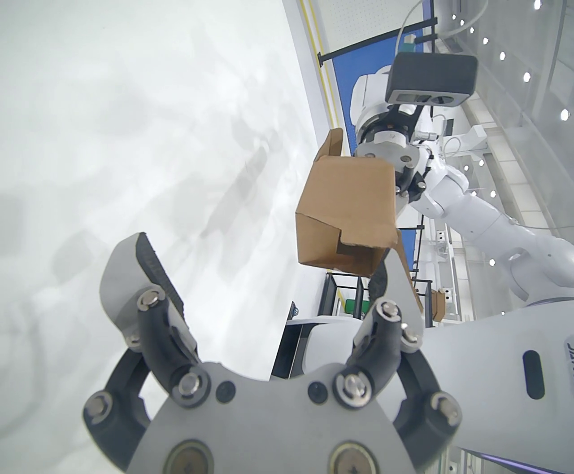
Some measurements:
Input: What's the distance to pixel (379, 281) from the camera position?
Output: 10.5 cm
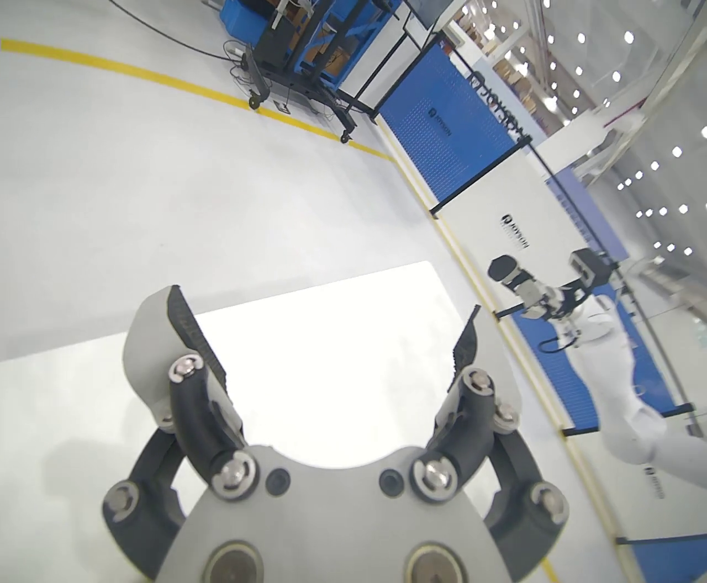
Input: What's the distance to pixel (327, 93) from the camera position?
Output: 220.0 cm
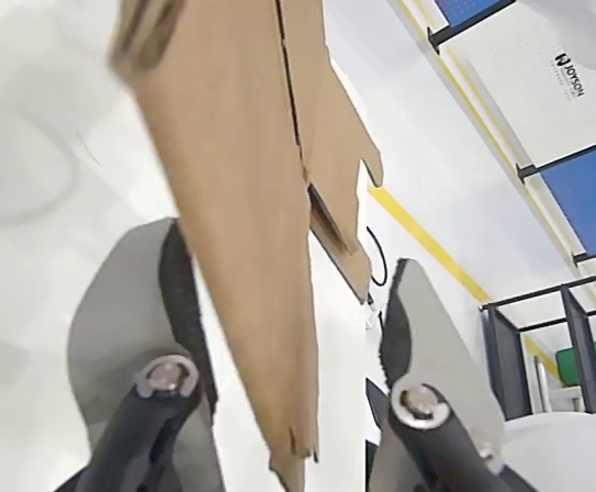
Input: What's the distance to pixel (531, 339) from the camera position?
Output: 276.3 cm
